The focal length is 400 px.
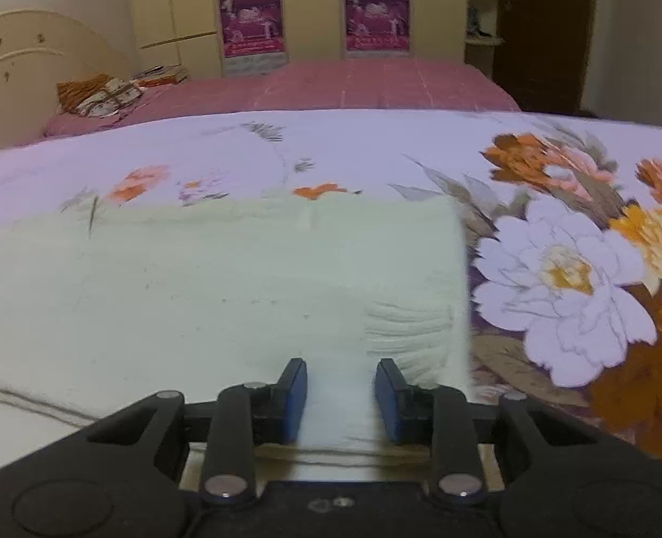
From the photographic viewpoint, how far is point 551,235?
23.5 cm

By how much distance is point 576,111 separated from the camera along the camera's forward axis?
2695 mm

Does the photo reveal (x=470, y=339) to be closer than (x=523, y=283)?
Yes

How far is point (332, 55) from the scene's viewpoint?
221.9cm

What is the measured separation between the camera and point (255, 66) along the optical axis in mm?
2266

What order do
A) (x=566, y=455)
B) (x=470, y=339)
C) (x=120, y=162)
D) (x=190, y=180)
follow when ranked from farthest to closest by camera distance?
(x=120, y=162) → (x=190, y=180) → (x=470, y=339) → (x=566, y=455)

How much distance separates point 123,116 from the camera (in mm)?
1550

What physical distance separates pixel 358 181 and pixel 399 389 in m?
0.21

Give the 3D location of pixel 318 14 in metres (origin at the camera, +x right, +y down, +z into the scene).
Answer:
(-0.090, -1.536, 2.046)

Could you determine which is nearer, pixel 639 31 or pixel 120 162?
pixel 120 162

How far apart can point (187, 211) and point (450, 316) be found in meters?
0.20

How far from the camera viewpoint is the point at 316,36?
214.1 cm

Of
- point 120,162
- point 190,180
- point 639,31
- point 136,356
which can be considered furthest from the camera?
point 639,31

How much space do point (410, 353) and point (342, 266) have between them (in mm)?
72

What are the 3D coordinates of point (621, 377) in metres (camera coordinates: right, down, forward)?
(0.142, 0.053, 0.152)

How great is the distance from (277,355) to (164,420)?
0.265ft

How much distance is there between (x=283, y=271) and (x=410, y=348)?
85mm

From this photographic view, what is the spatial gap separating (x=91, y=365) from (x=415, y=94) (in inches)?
53.28

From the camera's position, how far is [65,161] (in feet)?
1.28

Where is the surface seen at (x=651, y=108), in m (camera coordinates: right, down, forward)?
(2.170, -1.129, 1.899)

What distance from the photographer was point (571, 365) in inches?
6.40

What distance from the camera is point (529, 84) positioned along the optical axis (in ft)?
8.56

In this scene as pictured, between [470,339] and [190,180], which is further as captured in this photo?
[190,180]
